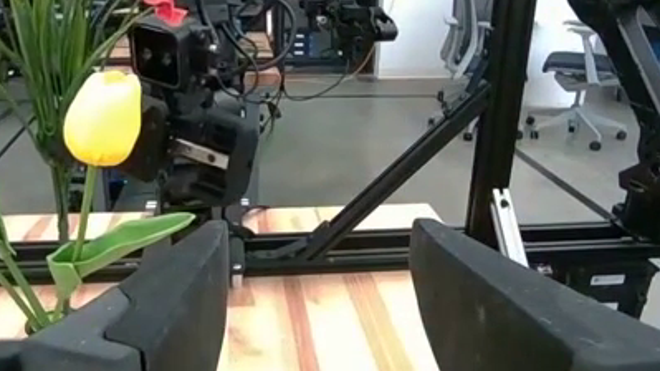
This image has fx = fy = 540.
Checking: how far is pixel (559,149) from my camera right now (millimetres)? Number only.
3615

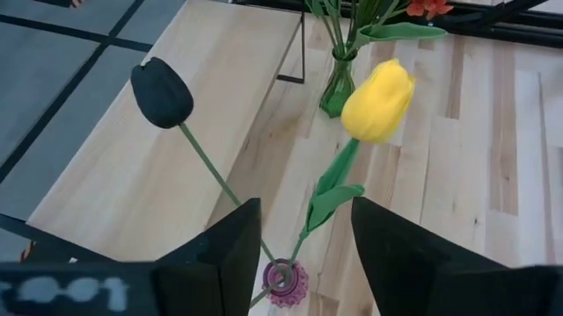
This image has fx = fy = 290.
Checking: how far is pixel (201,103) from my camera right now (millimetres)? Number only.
362

